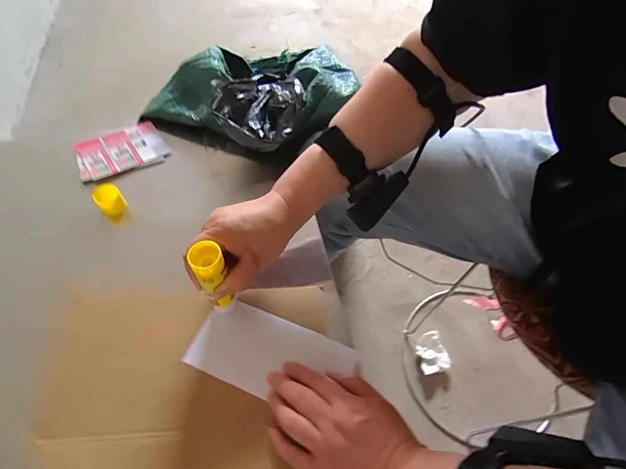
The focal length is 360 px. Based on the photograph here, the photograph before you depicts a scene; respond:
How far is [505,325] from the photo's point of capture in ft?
1.589

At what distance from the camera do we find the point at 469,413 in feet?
2.602

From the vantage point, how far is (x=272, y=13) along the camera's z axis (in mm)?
1894

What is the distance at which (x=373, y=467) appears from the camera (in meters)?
0.298

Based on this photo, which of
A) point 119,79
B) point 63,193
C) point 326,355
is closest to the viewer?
point 326,355

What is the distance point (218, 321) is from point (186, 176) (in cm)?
25.5

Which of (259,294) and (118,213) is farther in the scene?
(118,213)

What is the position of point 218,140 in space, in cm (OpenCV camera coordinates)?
(-14.5, -14.4, 55.4)

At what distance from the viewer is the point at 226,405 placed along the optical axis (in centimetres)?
35.5

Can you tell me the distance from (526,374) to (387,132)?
786 mm

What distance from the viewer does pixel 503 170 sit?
0.425 m

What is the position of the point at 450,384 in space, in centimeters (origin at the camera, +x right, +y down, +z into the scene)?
(31.7, 34.6, 83.6)

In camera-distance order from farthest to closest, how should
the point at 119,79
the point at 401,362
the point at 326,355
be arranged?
1. the point at 119,79
2. the point at 401,362
3. the point at 326,355

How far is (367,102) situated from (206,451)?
1.187ft

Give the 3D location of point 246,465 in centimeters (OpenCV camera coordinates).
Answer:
(-5.9, 20.5, 32.1)

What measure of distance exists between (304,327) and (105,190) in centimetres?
30.8

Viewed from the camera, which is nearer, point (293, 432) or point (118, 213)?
point (293, 432)

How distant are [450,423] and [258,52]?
5.533 feet

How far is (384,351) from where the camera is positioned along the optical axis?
885 millimetres

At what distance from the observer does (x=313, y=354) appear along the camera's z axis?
0.386m

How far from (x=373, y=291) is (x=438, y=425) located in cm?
33.6

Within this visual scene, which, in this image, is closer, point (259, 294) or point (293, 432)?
point (293, 432)

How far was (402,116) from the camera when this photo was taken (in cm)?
35.1
